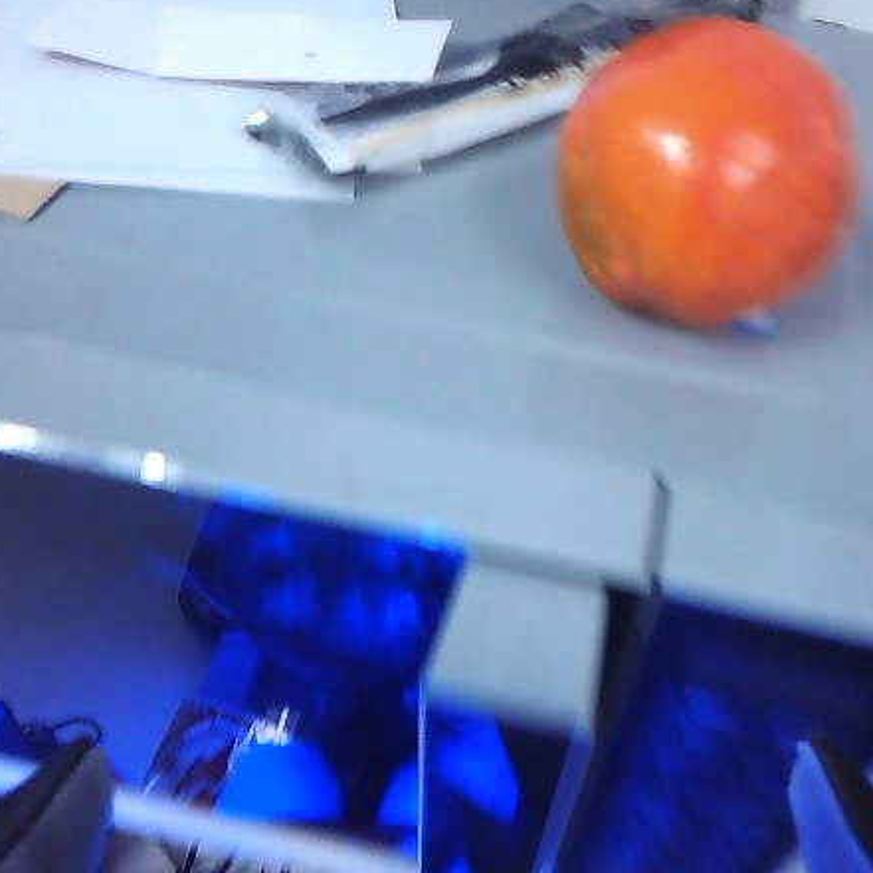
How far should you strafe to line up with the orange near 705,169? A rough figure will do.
Right by 4 cm.
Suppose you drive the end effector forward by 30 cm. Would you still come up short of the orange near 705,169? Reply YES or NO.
NO.
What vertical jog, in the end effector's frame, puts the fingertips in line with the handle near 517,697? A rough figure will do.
Down by 7 cm.
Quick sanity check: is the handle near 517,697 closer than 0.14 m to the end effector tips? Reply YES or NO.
YES.
